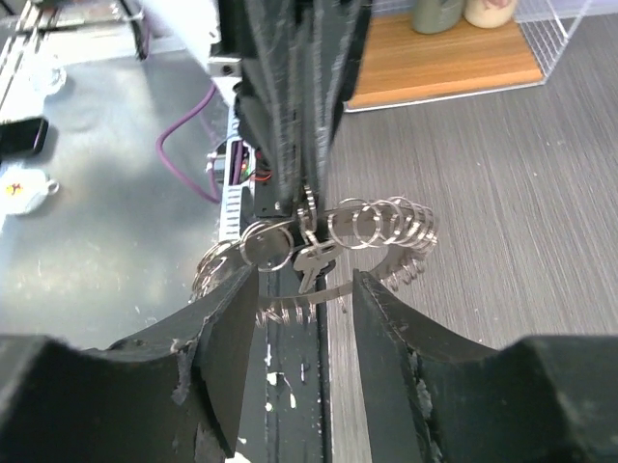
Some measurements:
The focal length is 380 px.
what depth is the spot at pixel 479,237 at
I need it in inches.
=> 18.6 in
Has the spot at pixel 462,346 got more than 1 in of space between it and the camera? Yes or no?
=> yes
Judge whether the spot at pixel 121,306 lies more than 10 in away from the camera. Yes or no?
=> yes
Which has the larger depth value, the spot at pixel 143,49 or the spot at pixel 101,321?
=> the spot at pixel 143,49
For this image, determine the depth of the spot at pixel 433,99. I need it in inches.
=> 22.3 in
